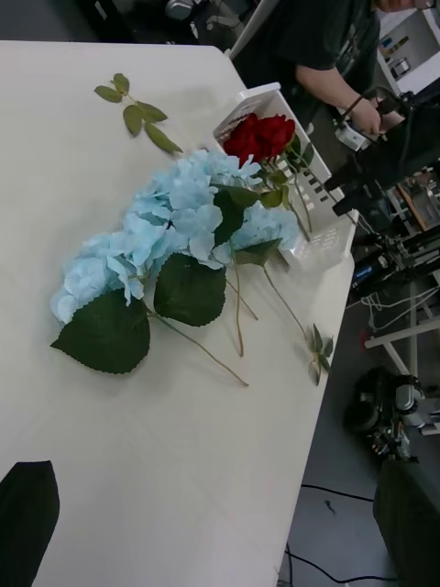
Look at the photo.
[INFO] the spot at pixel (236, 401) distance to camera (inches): 20.0
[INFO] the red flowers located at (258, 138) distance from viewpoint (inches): 27.5
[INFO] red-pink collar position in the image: Red-pink collar not visible.
